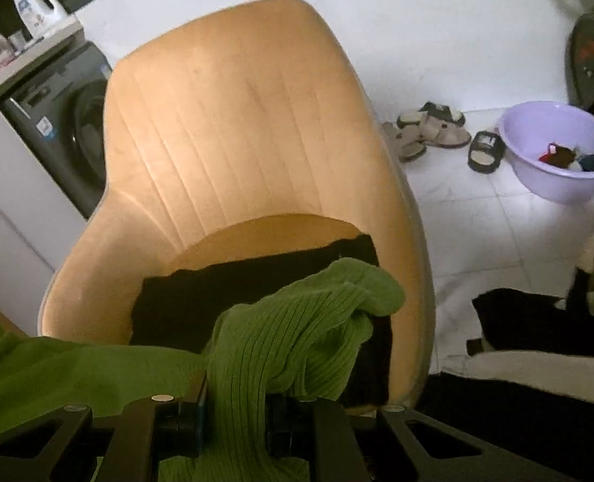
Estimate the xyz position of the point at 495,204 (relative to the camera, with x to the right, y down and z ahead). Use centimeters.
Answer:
(62.2, -12.6, 115.4)

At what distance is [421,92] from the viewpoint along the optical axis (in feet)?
4.889

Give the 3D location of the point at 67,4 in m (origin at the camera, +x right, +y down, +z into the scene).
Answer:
(-0.940, -1.088, 1.349)

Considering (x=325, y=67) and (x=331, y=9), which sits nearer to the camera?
(x=325, y=67)

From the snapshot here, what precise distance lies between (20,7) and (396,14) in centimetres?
157.6

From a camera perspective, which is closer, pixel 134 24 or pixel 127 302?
pixel 127 302

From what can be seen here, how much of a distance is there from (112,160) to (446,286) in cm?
85.6

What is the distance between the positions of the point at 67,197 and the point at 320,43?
44.13 inches

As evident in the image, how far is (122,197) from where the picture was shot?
0.686 m

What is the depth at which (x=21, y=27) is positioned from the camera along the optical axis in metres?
1.351

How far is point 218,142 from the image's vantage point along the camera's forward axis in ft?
2.150

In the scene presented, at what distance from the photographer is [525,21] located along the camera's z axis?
117.4cm

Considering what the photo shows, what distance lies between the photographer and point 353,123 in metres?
0.546

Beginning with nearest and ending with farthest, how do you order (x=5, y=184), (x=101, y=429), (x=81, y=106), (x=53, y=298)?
(x=101, y=429)
(x=53, y=298)
(x=5, y=184)
(x=81, y=106)

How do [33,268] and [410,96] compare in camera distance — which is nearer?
[33,268]

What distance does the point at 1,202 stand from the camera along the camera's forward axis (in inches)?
39.18

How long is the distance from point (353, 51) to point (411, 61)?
0.740 ft

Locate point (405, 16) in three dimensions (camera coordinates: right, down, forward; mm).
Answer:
(425, -824, 1288)

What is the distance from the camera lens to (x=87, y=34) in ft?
4.620

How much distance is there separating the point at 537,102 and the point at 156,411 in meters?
1.504

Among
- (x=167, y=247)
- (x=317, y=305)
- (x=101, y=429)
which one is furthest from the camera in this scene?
(x=167, y=247)

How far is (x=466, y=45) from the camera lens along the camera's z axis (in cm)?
131.2

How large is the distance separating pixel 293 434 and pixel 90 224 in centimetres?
65.9
